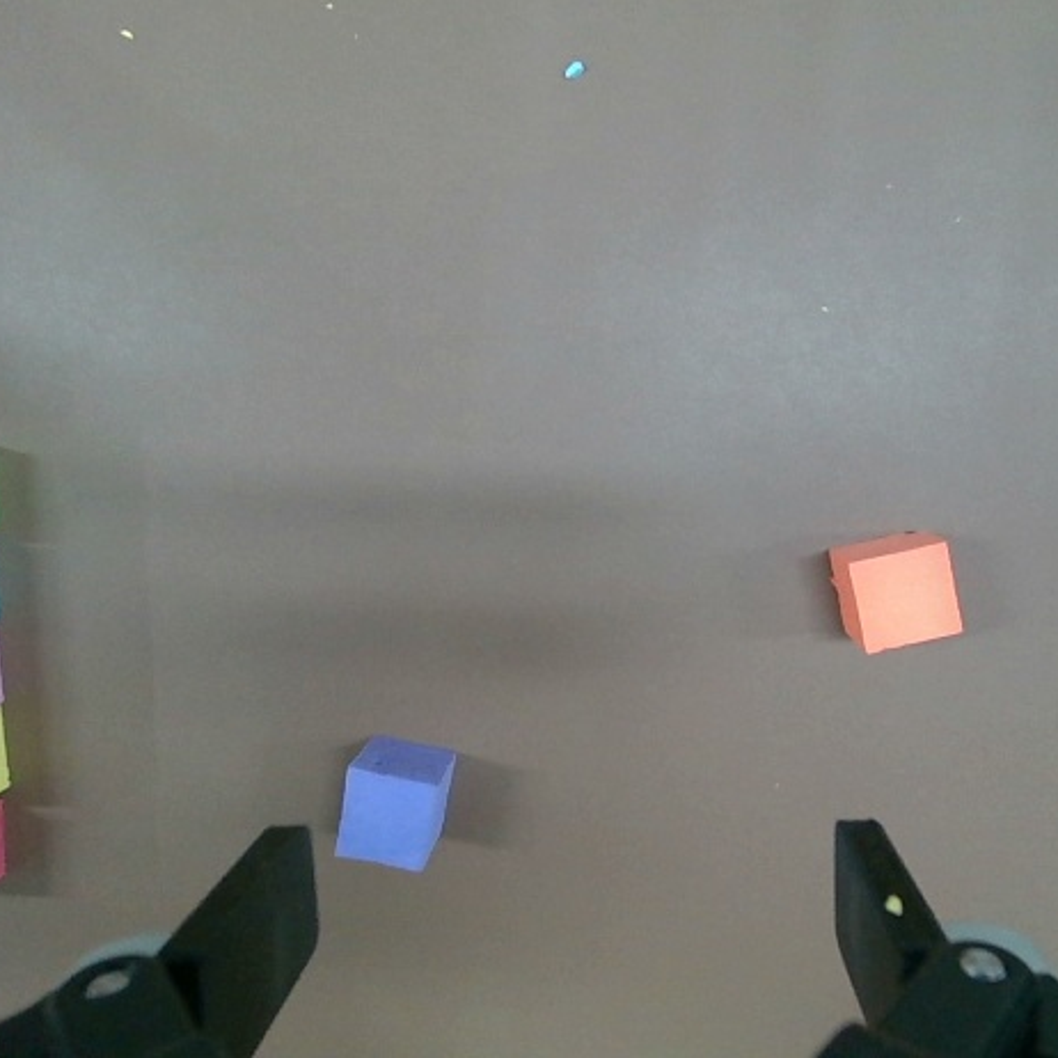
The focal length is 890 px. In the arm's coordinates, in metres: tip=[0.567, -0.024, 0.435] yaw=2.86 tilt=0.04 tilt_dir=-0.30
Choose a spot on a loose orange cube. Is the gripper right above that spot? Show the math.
Loose orange cube: at (896, 591)
Spot straight below the gripper: (641, 525)
Gap right in the image: about 0.156 m
Gap up in the image: about -0.035 m
Image right, in the arm's axes = (cos(yaw), sin(yaw)) = (cos(2.86), sin(2.86)) = (-0.961, 0.278)
Image up, in the arm's axes = (-sin(yaw), cos(yaw)) = (-0.278, -0.961)
Move = gap right * image right + gap up * image up = 0.156 * (-0.961, 0.278) + (-0.035) * (-0.278, -0.961) = (-0.140, 0.077) m
New position = tip + move = (0.567, -0.024) + (-0.140, 0.077) = (0.427, 0.053) m
Length of the move = sqrt((-0.140)^2 + 0.077^2) = 0.160 m
Lined up (within 0.02 m)? 0.160 >= 0.02, so no
